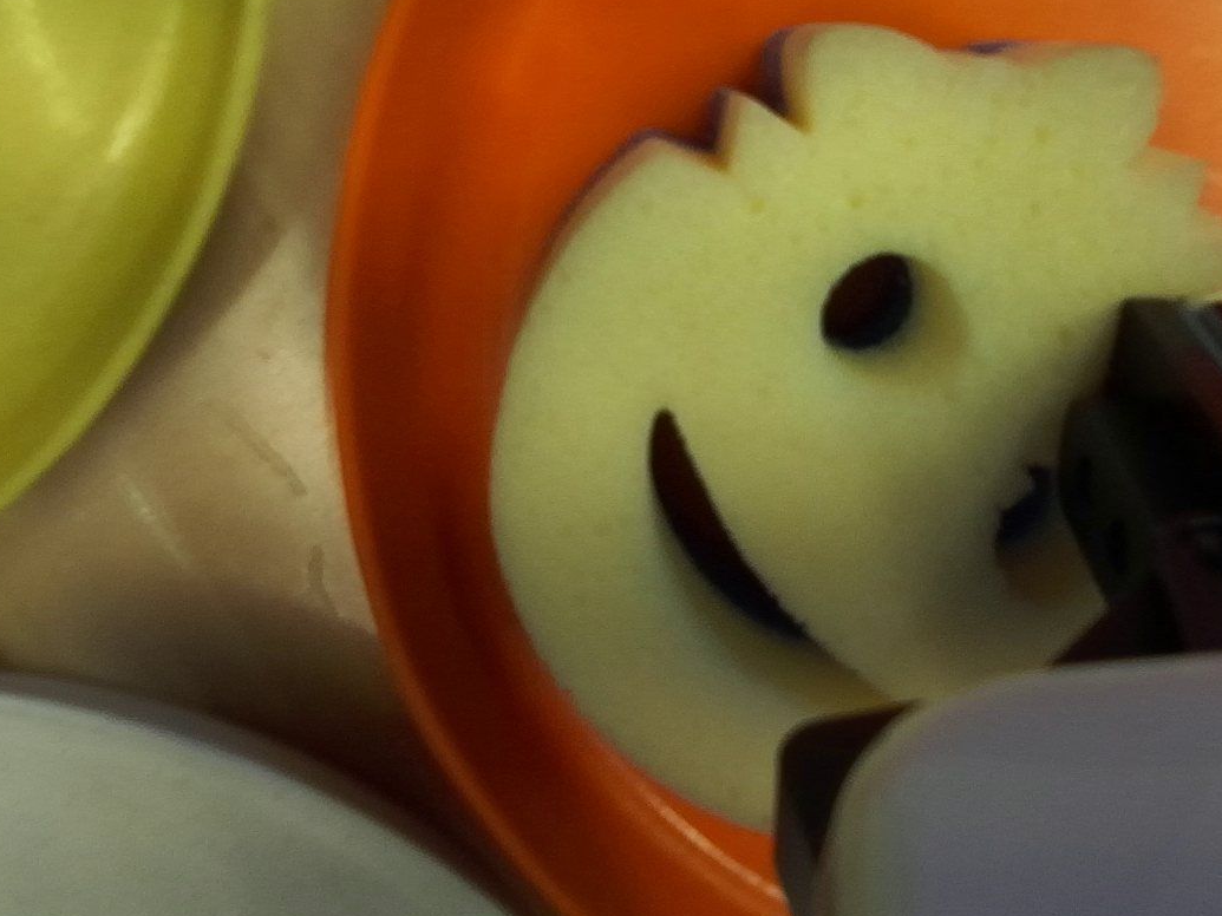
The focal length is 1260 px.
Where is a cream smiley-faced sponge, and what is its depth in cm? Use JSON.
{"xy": [943, 450], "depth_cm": 15.6}
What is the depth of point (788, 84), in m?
0.15
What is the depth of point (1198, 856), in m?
0.07
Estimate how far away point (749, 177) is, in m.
0.15
